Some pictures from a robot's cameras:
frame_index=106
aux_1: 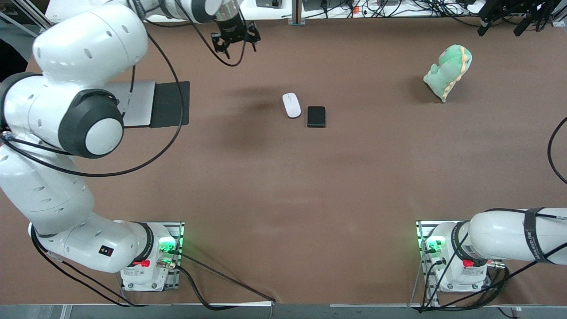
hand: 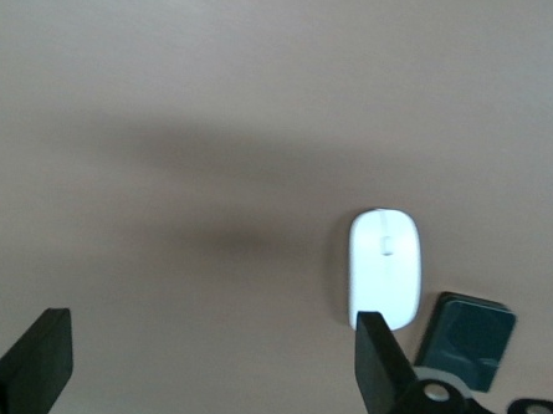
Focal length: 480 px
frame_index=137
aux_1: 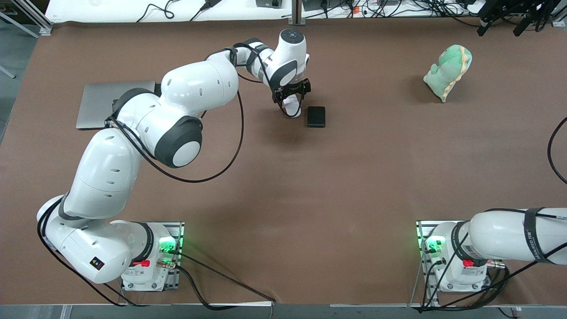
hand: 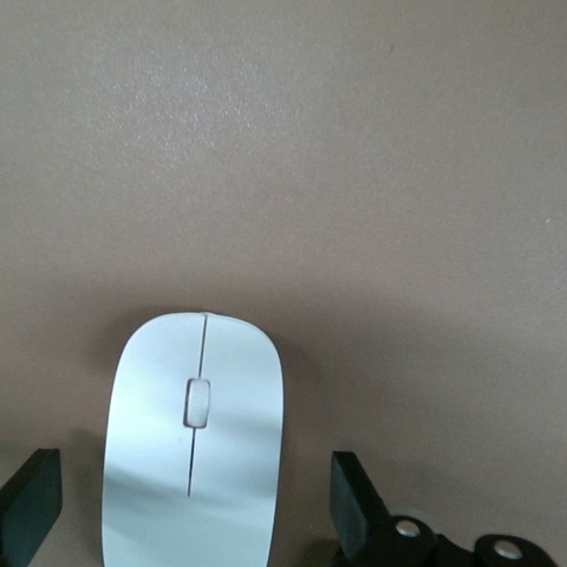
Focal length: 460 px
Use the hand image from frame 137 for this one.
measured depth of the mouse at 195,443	0.150 metres
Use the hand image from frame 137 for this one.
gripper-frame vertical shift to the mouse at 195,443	0.013 metres up
